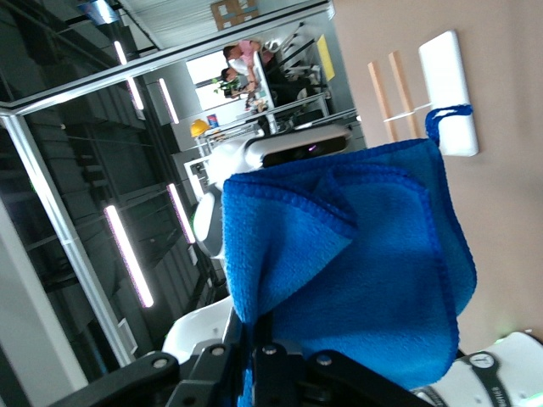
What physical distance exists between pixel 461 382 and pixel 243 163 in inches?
26.66

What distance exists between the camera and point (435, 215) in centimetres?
16.3

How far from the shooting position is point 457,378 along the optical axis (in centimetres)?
64.8

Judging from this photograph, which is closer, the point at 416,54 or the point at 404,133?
the point at 416,54

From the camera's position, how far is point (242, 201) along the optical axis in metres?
0.133

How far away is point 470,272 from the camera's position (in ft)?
0.549

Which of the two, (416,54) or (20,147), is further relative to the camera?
(20,147)

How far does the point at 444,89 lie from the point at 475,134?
10.7 cm

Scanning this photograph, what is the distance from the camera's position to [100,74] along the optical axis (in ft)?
3.366

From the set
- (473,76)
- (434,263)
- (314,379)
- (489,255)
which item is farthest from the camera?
(489,255)

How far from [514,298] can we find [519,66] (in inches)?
17.37

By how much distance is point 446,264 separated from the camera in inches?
6.24

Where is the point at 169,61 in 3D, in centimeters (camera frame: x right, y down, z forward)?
(-33.8, -46.5, 105.8)

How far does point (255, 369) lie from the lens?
0.106 meters

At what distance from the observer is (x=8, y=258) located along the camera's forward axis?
6.609 ft

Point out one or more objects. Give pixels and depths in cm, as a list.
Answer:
- towel (356, 271): 15.6 cm

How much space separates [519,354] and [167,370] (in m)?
0.758

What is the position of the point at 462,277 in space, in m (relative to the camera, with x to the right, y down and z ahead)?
(0.096, 0.037, 0.166)
